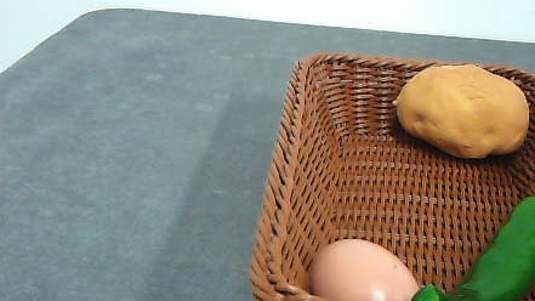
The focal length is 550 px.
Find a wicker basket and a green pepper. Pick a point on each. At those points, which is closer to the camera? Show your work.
Wicker basket: pixel (383, 174), depth ~ 39.7 cm
Green pepper: pixel (510, 265), depth ~ 27.9 cm
Depths: 27.9 < 39.7
Closer: green pepper
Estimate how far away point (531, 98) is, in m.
0.42
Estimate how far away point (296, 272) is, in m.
0.26
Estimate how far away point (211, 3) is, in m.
0.72
